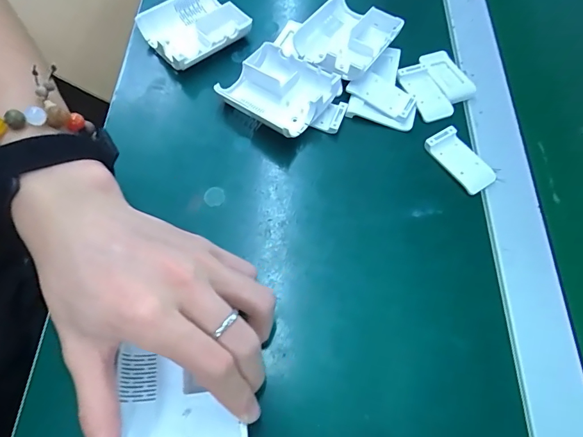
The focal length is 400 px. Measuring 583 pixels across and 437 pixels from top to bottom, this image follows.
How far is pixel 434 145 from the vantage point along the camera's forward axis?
0.313 meters

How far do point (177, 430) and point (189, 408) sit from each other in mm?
12

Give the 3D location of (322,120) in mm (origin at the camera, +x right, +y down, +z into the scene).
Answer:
(25, -80, 324)

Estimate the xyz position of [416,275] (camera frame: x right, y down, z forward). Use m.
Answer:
(0.087, 0.040, 0.277)

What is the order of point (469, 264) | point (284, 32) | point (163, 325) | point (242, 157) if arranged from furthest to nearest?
point (284, 32) > point (242, 157) > point (469, 264) > point (163, 325)

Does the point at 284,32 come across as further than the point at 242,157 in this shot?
Yes

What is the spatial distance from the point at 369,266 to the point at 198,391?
0.135m

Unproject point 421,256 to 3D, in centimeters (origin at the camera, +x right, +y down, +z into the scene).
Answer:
(9.2, 2.7, 28.1)

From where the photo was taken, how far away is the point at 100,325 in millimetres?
183

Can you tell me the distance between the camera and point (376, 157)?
0.310 metres

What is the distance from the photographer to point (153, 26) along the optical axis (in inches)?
14.08

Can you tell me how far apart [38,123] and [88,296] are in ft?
0.364

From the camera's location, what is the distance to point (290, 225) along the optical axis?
0.287 m

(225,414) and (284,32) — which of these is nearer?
(225,414)

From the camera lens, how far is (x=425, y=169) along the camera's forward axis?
1.015 feet

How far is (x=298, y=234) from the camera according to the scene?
28.4cm

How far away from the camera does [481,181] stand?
0.306 metres

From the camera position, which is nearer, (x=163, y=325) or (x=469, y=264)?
(x=163, y=325)

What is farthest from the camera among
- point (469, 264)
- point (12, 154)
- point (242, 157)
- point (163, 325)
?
point (242, 157)

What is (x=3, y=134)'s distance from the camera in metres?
0.217

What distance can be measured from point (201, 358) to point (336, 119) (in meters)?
0.223

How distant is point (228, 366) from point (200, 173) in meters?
0.159
